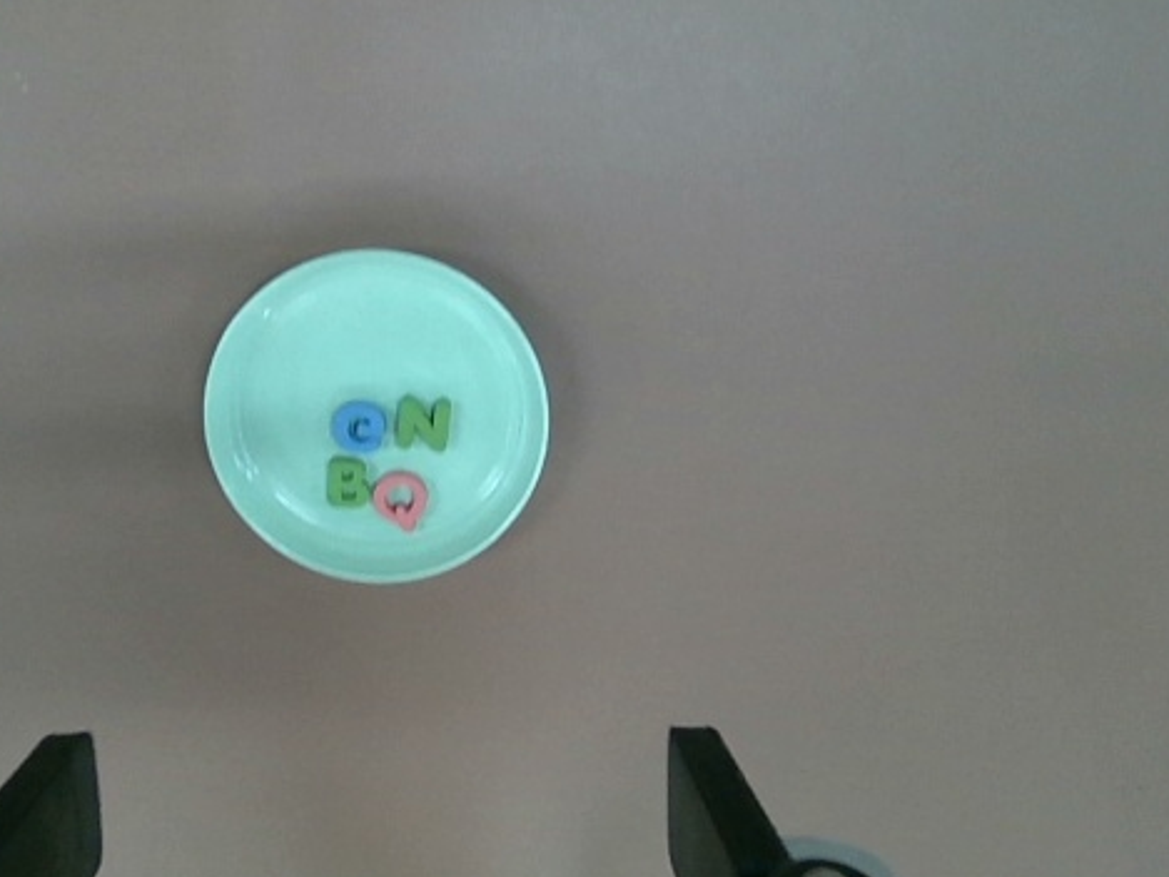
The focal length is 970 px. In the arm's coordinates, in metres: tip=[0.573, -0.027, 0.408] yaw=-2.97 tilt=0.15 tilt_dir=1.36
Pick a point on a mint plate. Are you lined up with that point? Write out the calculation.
Mint plate: at (367, 330)
Going straight down, the gripper lands at: (461, 318)
Error right in the picture ≈ -0.054 m
Error up in the picture ≈ -0.007 m
Picture right, in the arm's axes = (cos(yaw), sin(yaw)) = (cos(-2.97), sin(-2.97)) = (-0.985, -0.171)
Picture up, in the arm's axes = (-sin(yaw), cos(yaw)) = (0.171, -0.985)
Move = error right * picture right + error up * picture up = -0.054 * (-0.985, -0.171) + (-0.007) * (0.171, -0.985) = (0.052, 0.016) m
Target = tip + move = (0.573, -0.027) + (0.052, 0.016) = (0.625, -0.011) m
Length of the move = sqrt(0.052^2 + 0.016^2) = 0.054 m
Lined up (within 0.02 m)? 0.054 >= 0.02, so no
